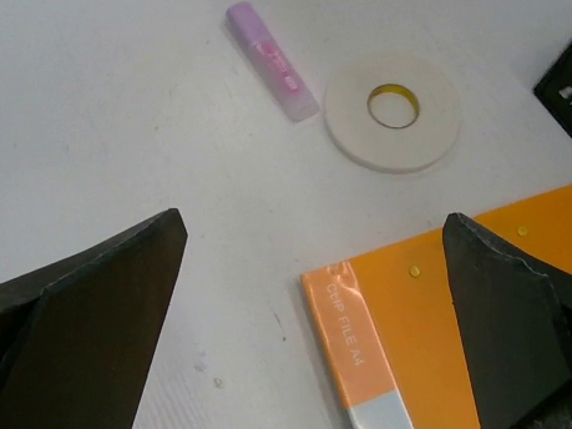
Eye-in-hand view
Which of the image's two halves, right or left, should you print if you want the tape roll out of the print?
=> left
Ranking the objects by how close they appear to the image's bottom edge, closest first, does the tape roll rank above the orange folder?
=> no
